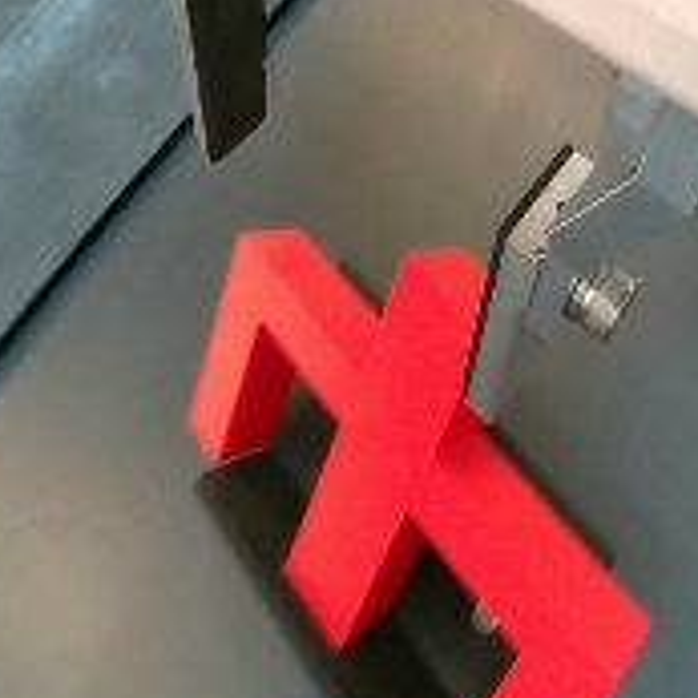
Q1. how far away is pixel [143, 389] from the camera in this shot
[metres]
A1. 0.301

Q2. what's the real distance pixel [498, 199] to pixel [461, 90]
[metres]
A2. 0.051

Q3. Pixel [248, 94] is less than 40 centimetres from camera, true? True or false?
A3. true

